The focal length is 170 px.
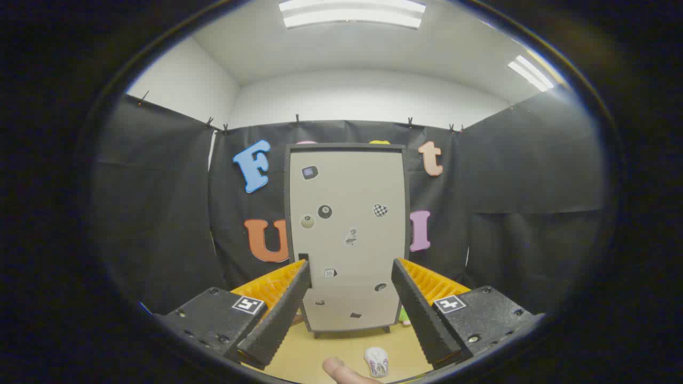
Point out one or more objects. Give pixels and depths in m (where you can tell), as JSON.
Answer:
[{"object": "small light-coloured shoe", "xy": [376, 361]}, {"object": "tan floor", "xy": [320, 355]}, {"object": "shoe cabinet", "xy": [349, 234], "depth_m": 0.522}]

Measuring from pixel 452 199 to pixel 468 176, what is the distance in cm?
24.3

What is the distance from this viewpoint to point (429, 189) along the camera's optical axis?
1.086 meters

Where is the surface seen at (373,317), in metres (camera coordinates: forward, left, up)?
(0.551, -0.108, -0.552)

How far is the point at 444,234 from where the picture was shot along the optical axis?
1.082 meters

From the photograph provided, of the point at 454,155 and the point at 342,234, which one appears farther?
the point at 454,155

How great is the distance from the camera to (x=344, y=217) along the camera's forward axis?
1.708 ft

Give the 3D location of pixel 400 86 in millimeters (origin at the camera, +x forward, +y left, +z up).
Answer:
(1323, -536, 1273)

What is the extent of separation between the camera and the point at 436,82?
1314 mm

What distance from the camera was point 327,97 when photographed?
1.337 metres

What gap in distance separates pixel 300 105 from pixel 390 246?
1506mm

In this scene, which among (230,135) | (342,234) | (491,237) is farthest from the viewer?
(230,135)

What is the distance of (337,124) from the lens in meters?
1.080

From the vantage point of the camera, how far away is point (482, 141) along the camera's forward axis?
0.867 metres

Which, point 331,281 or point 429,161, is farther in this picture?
point 429,161

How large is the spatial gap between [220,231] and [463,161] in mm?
1829

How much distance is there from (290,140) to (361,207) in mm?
830

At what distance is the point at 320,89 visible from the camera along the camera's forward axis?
134.8 centimetres
